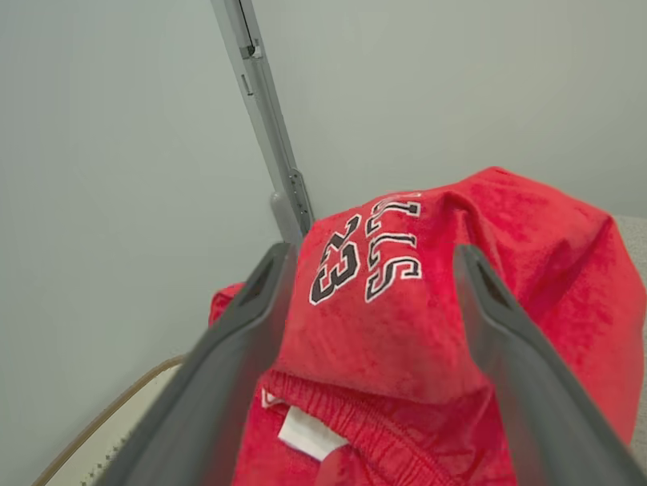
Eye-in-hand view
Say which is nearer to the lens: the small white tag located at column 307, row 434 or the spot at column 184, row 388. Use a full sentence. Of the two, the small white tag located at column 307, row 434 and the spot at column 184, row 388, the one nearest the camera is the spot at column 184, row 388.
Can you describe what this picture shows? A crumpled red garment with dark, white-edged lettering and the number 23 is between two grey gripper fingers, with a grey metal rail and a pale background behind it.
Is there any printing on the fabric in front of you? Yes, there are letters and a number printed on it.
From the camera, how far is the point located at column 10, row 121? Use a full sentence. The distance from the camera to the point located at column 10, row 121 is 43.4cm.
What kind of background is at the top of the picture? A plain, pale grey surface
